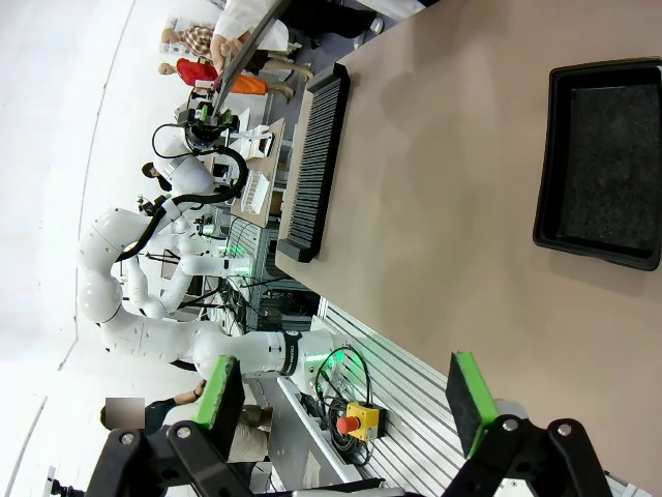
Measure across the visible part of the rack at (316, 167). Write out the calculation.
Real size ≈ 47.1 cm
Edge pixels: (296, 260), (333, 66)
Apparent size = sqrt((333 - 296)^2 + (260 - 66)^2) = 197 px
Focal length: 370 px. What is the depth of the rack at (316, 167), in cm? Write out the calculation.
Distance = focal length * real size / apparent size = 370 * 47.1 / 197 = 88.5 cm
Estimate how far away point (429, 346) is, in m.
0.493
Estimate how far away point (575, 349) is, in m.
0.295
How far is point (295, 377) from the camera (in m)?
1.023
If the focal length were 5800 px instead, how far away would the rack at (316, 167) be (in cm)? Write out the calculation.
Distance = focal length * real size / apparent size = 5800 * 47.1 / 197 = 1386.7 cm
